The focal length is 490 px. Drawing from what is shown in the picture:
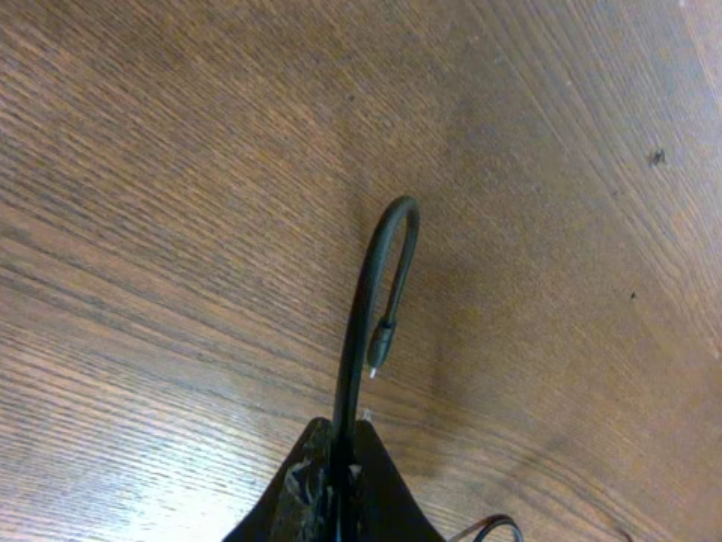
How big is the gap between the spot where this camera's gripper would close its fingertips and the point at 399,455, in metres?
0.136

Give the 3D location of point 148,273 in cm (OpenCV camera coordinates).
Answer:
(-6.3, 0.1, 14.4)

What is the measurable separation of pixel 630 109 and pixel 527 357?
140 millimetres

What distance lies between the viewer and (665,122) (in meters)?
0.275

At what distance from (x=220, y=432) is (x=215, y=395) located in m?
0.015

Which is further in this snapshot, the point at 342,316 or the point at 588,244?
the point at 588,244

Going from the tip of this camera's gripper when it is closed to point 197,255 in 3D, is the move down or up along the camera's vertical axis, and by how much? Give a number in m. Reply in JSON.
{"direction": "up", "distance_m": 0.039}

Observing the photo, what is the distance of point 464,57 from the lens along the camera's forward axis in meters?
0.189

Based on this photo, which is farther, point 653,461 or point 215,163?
point 653,461

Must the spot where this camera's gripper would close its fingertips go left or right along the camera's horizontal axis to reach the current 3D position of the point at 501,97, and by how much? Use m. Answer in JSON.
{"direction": "right", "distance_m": 0.061}

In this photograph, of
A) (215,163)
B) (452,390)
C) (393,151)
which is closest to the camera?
(215,163)

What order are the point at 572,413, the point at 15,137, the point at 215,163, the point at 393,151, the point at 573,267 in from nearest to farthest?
the point at 15,137
the point at 215,163
the point at 393,151
the point at 573,267
the point at 572,413

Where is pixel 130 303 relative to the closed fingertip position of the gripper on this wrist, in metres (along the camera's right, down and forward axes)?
(-0.066, -0.024, 0.048)

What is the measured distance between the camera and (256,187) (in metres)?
0.156

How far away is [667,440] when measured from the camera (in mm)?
375

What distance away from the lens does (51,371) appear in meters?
0.136

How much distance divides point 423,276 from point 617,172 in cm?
13.6

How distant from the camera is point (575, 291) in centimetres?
26.4

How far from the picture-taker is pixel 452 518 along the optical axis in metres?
0.251

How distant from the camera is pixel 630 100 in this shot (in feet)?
0.830

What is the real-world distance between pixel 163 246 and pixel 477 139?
0.130 m

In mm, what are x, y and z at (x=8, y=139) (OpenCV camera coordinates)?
(-88, -33, 119)

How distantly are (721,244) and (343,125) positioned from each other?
0.321m

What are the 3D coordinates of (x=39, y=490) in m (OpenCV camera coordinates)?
(-0.095, 0.065, 0.141)

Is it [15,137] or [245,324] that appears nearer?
[15,137]

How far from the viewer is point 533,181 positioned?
0.743 feet

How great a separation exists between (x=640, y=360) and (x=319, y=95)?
0.919 ft
